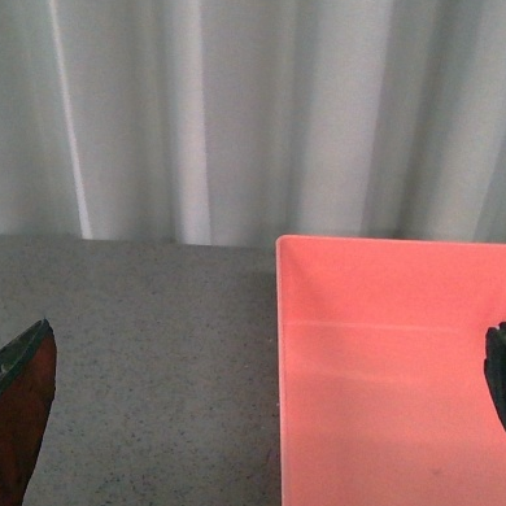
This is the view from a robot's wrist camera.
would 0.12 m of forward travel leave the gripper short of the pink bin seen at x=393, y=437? yes
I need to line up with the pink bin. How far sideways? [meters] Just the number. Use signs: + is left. -0.134
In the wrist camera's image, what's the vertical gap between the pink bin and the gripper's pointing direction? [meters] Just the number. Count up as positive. -0.296
